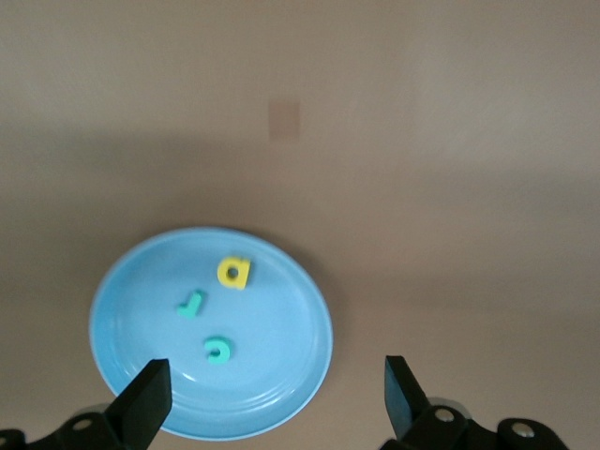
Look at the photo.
How far are the blue plate at column 292, row 356 and pixel column 291, row 178 from each other? Use cm. No need to be exact. Don't use digits.
Sixteen centimetres.
how far away is the blue plate at column 292, row 356 from the camera in this shot
Use cm. No need to be exact. Don't use digits.
Thirty-two centimetres.
Work out how far pixel column 21, row 117 is from the camera's viewpoint. Use cm. No need to be exact. Don't use digits.
Twenty-seven centimetres.
